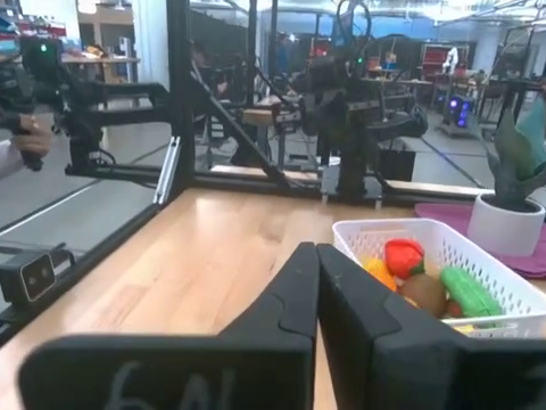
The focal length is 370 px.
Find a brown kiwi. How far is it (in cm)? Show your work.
Location: (422, 288)
Edge pixels: (407, 280), (446, 304)
Size in pixels = √((446 − 407)² + (304 − 280)²) = 46 px
Physical size ≈ 4.6 cm
Depth = focal length × physical size / size in pixels = 370 × 4.6 / 46 = 37.0 cm
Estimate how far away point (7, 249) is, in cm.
199.6
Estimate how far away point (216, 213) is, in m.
0.673
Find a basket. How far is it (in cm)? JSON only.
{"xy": [362, 237], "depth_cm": 45.5}
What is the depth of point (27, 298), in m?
0.384
